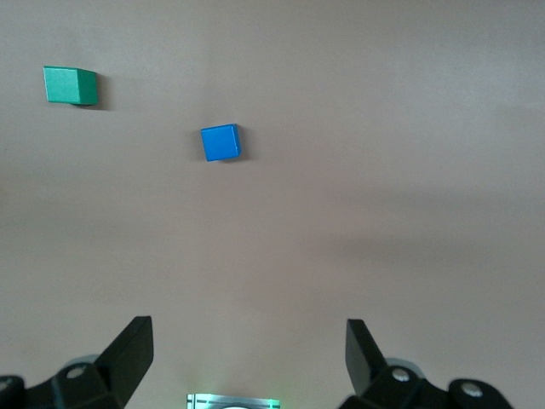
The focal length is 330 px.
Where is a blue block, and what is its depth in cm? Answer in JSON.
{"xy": [221, 143], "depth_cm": 49.4}
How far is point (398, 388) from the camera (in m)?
0.10
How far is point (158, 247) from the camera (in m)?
0.59
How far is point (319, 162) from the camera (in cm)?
55.1
